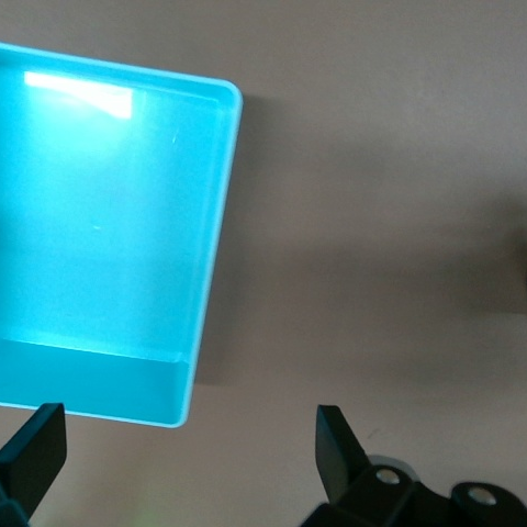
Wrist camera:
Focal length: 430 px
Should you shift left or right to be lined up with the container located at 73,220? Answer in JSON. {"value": "left"}
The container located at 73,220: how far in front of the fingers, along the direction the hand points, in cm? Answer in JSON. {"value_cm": 29.5}
